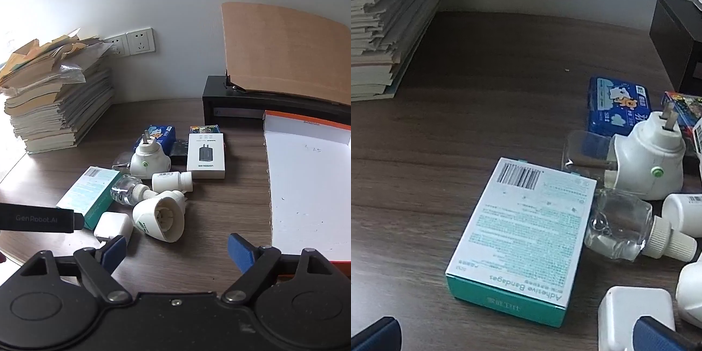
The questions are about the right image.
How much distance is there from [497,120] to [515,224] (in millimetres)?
149

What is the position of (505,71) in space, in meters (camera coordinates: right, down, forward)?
(-0.023, -0.120, 0.404)

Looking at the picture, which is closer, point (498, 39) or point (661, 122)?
point (661, 122)

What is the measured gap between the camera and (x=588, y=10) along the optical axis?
21.40 inches

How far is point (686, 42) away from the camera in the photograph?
367mm

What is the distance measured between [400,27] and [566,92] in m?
0.187

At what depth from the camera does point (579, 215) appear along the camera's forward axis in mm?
222

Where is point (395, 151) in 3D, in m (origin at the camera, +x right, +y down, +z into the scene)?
(-0.114, -0.023, 0.303)

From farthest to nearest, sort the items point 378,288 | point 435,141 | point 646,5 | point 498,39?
point 646,5, point 498,39, point 435,141, point 378,288

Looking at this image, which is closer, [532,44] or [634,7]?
[532,44]

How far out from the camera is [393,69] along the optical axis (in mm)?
352

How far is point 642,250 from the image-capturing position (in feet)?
0.733

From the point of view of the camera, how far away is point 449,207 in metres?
0.261

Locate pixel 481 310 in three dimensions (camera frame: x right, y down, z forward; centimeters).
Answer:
(-2.7, 8.1, 20.6)

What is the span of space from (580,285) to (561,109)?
19.0 centimetres

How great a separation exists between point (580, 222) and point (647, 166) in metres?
0.068

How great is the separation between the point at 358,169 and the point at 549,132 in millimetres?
171

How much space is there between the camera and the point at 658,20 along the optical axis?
1.558 ft

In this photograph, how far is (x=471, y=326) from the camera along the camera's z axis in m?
0.198

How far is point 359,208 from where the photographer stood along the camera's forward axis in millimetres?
257

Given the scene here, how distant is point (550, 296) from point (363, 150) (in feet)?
0.722

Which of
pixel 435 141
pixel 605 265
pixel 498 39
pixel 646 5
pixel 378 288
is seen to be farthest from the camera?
pixel 646 5
